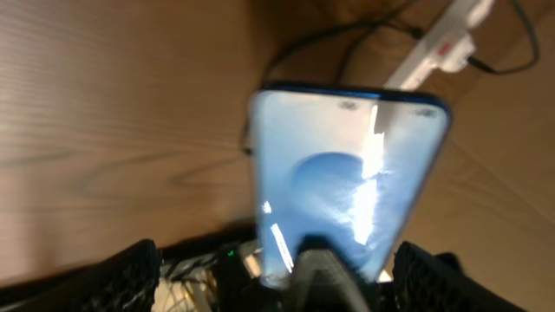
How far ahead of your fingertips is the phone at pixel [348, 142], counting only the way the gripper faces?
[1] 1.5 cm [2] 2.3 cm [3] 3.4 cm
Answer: 3
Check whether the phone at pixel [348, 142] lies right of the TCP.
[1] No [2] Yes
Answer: 2
